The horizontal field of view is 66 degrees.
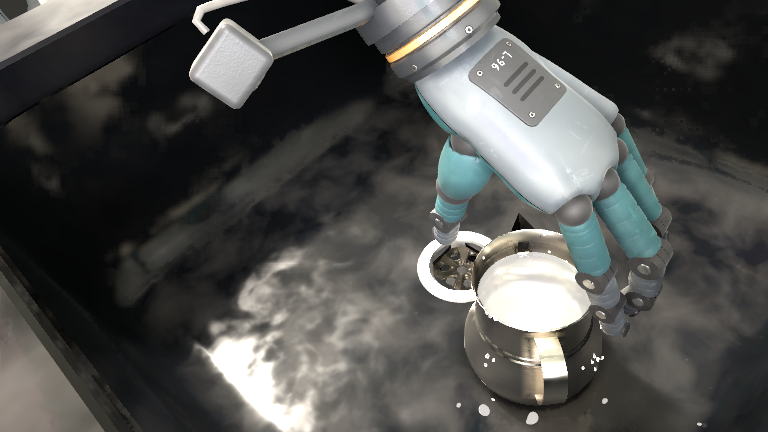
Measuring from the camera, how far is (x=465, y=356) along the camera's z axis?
1.420 feet

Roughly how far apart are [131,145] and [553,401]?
376 mm

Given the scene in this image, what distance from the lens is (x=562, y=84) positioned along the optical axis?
11.23 inches

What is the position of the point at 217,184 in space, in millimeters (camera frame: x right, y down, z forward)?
(-157, -30, 562)

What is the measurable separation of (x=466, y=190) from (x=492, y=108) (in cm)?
4.9

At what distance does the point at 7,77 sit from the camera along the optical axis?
40.8cm

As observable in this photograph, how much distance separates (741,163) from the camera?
481mm

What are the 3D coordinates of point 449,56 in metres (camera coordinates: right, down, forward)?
(0.030, -0.072, 0.271)

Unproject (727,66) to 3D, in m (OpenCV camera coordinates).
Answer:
(0.259, -0.113, 0.449)

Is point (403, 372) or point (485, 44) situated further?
point (403, 372)

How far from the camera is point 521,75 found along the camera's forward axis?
0.278 metres

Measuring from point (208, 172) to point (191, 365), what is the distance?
7.17 inches

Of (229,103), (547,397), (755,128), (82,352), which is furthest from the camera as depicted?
(755,128)

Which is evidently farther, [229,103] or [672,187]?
[672,187]

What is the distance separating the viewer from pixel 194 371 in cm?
45.6

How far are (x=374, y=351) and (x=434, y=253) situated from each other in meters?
0.101

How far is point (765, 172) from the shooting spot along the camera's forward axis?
47.1cm

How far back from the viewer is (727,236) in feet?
1.529

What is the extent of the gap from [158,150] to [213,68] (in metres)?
0.313

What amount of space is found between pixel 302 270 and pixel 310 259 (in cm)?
1.3

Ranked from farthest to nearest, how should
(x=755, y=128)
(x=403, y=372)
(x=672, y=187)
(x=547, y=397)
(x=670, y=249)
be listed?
(x=672, y=187), (x=755, y=128), (x=403, y=372), (x=547, y=397), (x=670, y=249)

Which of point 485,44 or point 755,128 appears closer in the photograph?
point 485,44

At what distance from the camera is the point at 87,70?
44.5cm
